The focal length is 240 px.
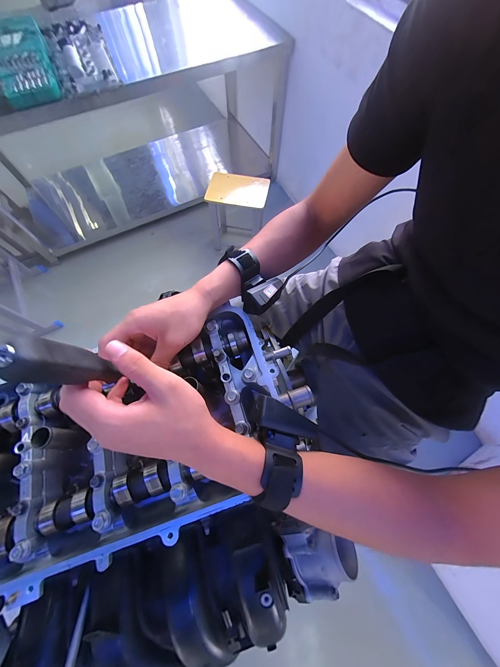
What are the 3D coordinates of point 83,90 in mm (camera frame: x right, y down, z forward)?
(-726, -1057, 1034)

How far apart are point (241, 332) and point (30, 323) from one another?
1513mm

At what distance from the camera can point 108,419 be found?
0.580ft

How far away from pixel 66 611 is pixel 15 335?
4.714ft

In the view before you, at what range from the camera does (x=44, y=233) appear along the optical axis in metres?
1.562

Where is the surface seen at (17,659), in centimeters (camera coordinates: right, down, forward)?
(-26.7, 37.4, 27.3)

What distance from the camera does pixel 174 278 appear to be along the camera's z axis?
1.669m

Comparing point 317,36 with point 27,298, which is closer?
point 317,36

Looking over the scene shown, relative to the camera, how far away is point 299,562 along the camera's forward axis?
32.4cm

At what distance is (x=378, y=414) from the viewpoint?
39.8 cm

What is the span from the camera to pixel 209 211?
1743 millimetres

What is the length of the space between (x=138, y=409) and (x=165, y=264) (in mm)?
1627

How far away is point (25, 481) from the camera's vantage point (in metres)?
0.280

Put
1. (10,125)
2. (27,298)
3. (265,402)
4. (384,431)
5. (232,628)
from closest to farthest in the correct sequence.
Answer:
(265,402), (232,628), (384,431), (10,125), (27,298)

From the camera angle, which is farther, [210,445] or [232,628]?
[232,628]

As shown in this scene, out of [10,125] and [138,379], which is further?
[10,125]

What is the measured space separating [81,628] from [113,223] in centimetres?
215.0

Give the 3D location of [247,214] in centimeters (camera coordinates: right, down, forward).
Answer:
(-1.5, -85.3, 170.6)

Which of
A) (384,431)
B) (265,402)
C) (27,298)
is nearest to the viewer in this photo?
(265,402)

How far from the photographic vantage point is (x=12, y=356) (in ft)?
0.428

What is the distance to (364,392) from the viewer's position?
1.340 feet

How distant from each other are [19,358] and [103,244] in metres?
1.856

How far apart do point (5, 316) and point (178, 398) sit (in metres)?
1.522
